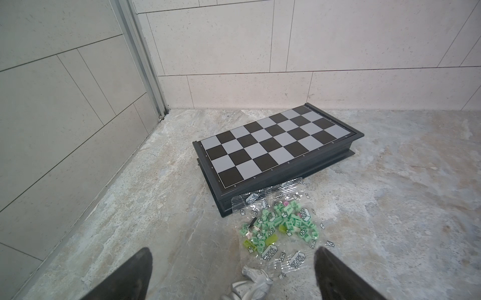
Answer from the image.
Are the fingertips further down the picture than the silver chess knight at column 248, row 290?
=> Nope.
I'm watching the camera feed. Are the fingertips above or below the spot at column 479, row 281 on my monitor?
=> The fingertips appear above the spot at column 479, row 281 in the image.
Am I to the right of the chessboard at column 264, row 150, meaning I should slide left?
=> Nope.
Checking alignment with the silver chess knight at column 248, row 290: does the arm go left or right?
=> Right, judging by the image.
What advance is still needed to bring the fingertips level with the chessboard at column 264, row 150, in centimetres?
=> It's 17.5 cm.
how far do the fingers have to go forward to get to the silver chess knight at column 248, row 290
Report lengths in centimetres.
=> It's 2.8 cm.
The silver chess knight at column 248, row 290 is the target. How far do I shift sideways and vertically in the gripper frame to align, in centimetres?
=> Go 1.6 cm to the right and 8.5 cm down.
